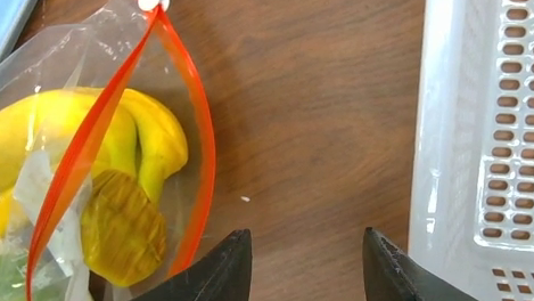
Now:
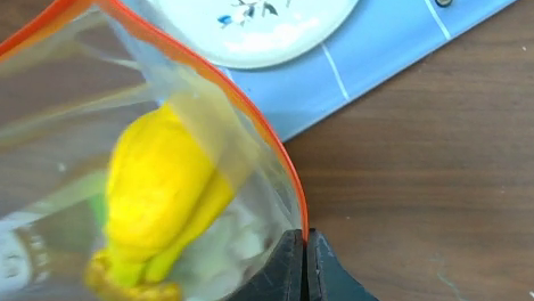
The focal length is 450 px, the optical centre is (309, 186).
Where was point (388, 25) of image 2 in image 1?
out of view
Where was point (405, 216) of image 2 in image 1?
hidden
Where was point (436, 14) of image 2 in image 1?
out of view
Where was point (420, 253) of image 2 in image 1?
hidden
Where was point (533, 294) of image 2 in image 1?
[244, 198]
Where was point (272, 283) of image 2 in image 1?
on the gripper
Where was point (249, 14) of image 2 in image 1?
out of view
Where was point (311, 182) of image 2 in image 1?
out of view
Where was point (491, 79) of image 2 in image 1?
[105, 1]
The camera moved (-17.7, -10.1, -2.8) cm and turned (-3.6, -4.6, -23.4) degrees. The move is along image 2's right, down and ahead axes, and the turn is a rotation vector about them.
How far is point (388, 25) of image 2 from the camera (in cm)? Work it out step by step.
Match in image 1: out of view, so can't triangulate
Depth by eye ≈ 33.0 cm
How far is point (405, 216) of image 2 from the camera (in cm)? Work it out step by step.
Match in image 1: hidden, so can't triangulate
Depth by eye ≈ 34.5 cm
